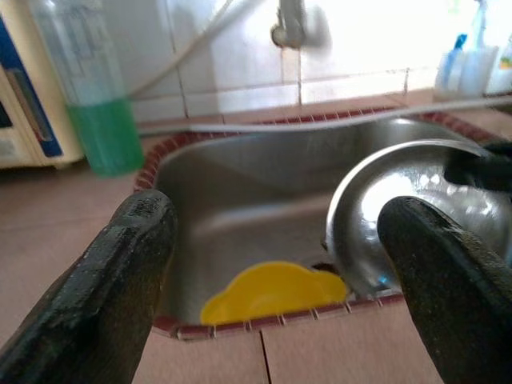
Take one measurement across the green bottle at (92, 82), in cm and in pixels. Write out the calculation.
Real size ≈ 5.5 cm
Edges: (63, 90), (120, 75)
Size in the image = √((120 - 63)² + (90 - 75)²) = 59 px
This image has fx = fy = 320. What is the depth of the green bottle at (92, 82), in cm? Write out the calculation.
Depth = focal length × real size / size in the image = 320 × 5.5 / 59 = 29.8 cm
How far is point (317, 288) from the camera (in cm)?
34.2
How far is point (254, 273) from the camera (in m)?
0.370
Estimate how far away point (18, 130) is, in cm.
32.0
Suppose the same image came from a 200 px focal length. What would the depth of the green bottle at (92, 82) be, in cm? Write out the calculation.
Depth = focal length × real size / size in the image = 200 × 5.5 / 59 = 18.6 cm
